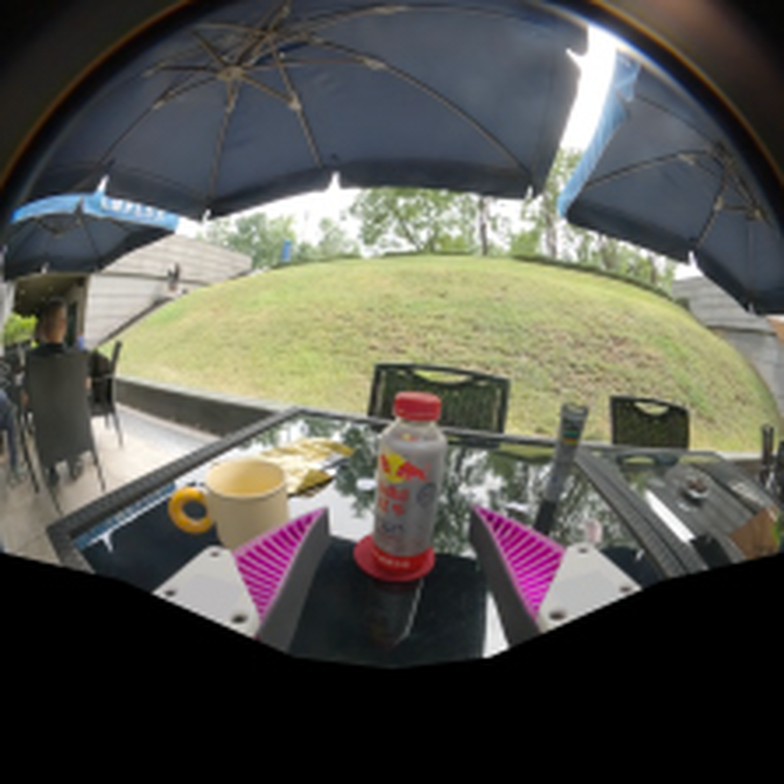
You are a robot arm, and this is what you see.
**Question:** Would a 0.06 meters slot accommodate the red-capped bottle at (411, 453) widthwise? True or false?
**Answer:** true

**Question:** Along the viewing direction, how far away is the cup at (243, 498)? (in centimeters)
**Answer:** roughly 24.3 centimeters

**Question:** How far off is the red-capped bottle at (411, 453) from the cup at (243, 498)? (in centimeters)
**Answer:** roughly 15.9 centimeters

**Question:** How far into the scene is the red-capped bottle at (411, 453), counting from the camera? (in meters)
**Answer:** roughly 0.238 meters

